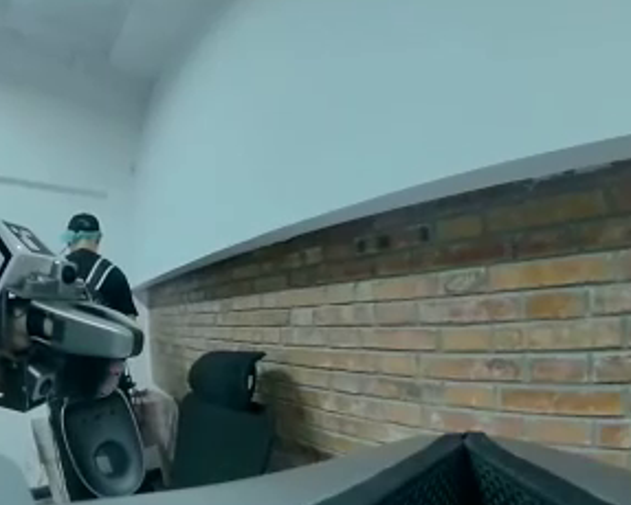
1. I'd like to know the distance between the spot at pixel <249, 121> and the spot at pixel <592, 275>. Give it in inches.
42.9 inches
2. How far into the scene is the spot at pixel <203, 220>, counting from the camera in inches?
53.5 inches
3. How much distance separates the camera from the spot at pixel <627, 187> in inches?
14.5 inches
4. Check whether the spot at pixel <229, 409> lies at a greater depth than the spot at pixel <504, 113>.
Yes
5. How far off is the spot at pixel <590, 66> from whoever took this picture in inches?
12.9 inches
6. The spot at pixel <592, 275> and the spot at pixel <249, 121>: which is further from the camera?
The spot at pixel <249, 121>
